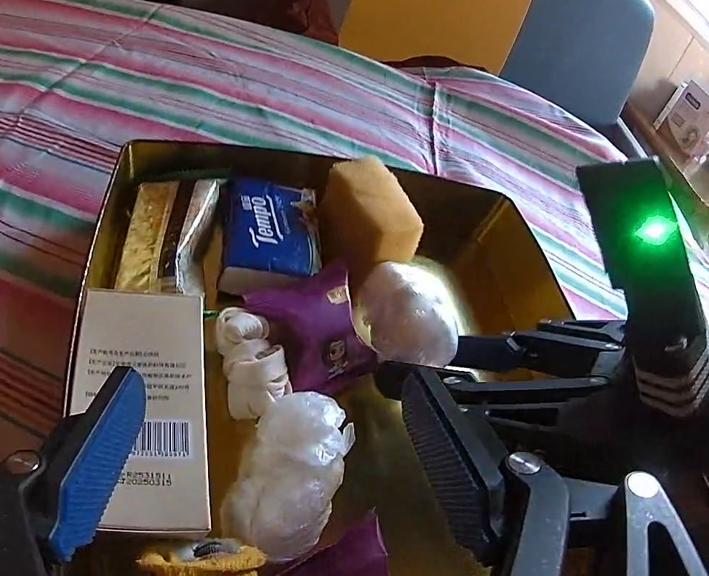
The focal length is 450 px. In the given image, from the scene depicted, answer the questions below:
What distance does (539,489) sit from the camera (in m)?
0.073

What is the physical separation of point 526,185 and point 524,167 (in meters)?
0.039

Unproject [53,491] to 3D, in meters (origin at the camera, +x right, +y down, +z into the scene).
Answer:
(-0.052, 0.039, 0.061)

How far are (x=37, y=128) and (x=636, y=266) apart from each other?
362mm

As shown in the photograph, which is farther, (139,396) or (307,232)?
(307,232)

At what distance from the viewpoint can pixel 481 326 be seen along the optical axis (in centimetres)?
30.4

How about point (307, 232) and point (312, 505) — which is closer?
point (312, 505)

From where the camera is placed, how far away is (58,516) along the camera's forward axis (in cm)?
5.8

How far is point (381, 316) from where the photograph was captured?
0.220 metres

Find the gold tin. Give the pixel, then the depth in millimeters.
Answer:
(168,151), 233 millimeters

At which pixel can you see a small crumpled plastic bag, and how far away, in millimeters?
(291, 478), 163 millimeters

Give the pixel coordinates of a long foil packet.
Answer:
[153, 238]

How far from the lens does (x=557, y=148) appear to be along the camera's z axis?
0.513 m

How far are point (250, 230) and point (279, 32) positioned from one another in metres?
0.355

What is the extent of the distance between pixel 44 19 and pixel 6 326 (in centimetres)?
40.1

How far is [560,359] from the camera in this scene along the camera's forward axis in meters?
0.178

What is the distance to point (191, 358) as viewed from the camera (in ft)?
0.513

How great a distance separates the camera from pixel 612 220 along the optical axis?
3.60 inches

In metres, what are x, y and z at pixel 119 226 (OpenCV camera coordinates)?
(-0.123, -0.031, 0.210)

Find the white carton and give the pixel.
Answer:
(172,332)

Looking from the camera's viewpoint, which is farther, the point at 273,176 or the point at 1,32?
the point at 1,32
